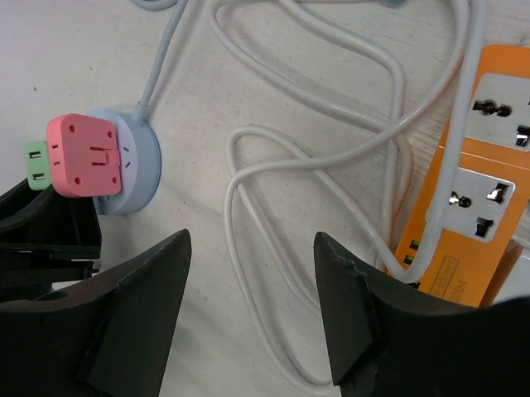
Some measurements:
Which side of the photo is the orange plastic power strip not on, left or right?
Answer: Left.
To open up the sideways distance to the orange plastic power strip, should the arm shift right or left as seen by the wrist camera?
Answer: Left.
